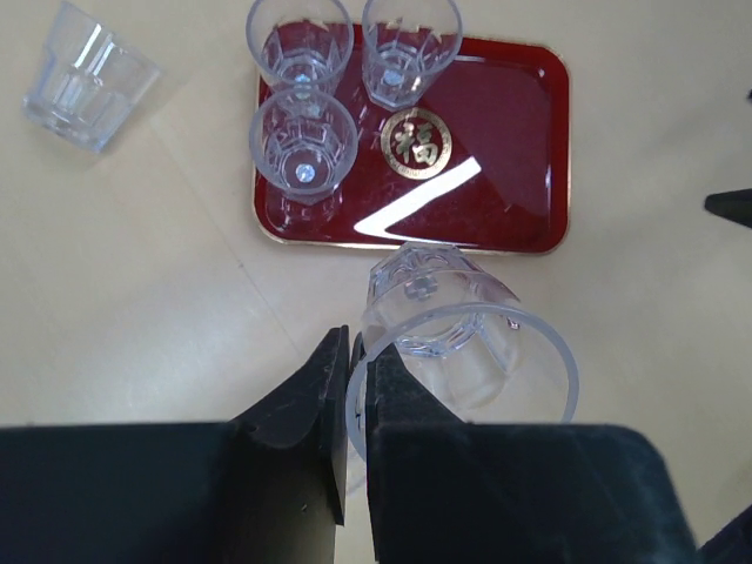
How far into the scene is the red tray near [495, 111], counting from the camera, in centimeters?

about 37 centimeters

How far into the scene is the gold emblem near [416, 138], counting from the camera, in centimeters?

about 36 centimeters

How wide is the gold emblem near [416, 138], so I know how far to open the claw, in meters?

about 0.06 meters

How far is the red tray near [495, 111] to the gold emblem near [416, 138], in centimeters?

about 7 centimeters

